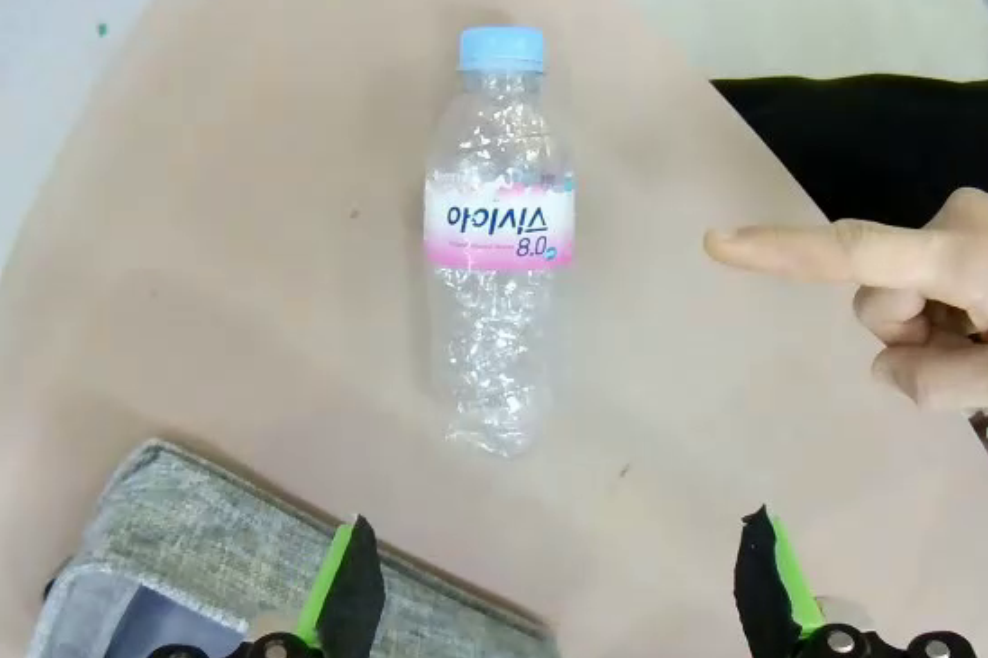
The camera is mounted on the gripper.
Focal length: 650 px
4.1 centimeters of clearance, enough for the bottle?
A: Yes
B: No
B
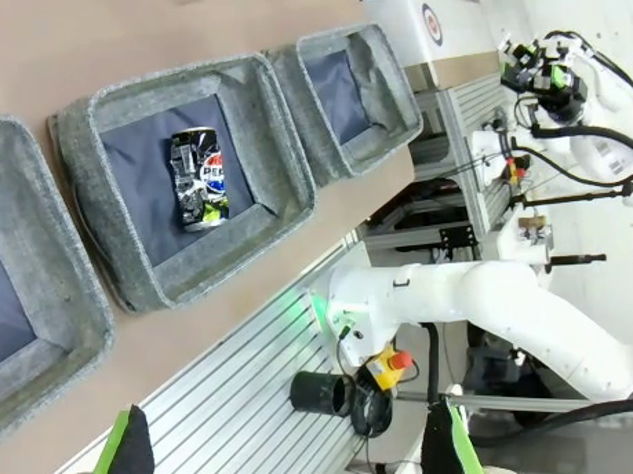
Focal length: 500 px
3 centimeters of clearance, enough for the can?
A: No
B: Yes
A
